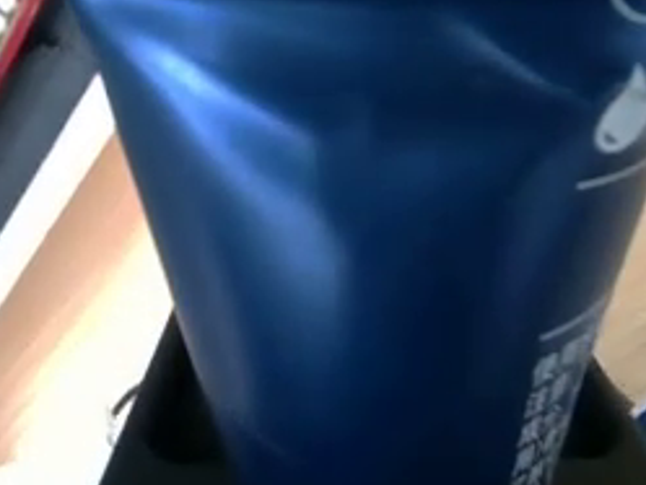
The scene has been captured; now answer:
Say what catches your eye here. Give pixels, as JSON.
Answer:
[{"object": "blue tube", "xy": [369, 185]}]

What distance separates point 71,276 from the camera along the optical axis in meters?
0.43

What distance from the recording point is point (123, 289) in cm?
45.1

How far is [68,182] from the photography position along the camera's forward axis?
0.39 metres

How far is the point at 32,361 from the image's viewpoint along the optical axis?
1.593 feet

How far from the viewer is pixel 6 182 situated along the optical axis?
2.15m

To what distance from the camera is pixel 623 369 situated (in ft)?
0.91

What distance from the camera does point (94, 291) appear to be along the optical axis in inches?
17.69

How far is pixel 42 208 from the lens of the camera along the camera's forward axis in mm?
404
